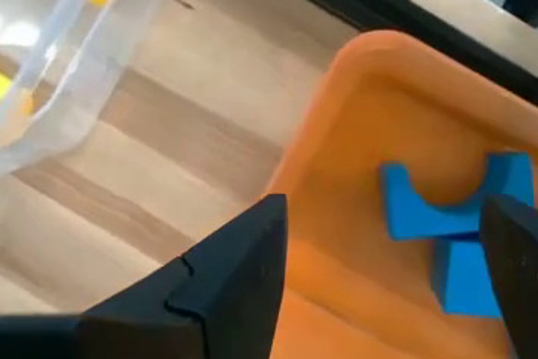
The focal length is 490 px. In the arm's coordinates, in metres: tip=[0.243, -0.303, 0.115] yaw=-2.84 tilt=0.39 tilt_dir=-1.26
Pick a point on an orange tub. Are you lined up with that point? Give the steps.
Orange tub: pixel (349, 232)
Going straight down, the gripper lands at: (366, 176)
Error right in the image ≈ -0.007 m
Error up in the image ≈ -0.027 m
Image right, in the arm's axes = (cos(yaw), sin(yaw)) = (cos(-2.84), sin(-2.84)) = (-0.955, -0.297)
Image up, in the arm's axes = (-sin(yaw), cos(yaw)) = (0.297, -0.955)
Move = error right * image right + error up * image up = -0.007 * (-0.955, -0.297) + (-0.027) * (0.297, -0.955) = (-0.001, 0.028) m
New position = tip + move = (0.243, -0.303) + (-0.001, 0.028) = (0.242, -0.275) m
Length of the move = sqrt((-0.001)^2 + 0.028^2) = 0.028 m
Lined up (within 0.02 m)? 0.028 >= 0.02, so no
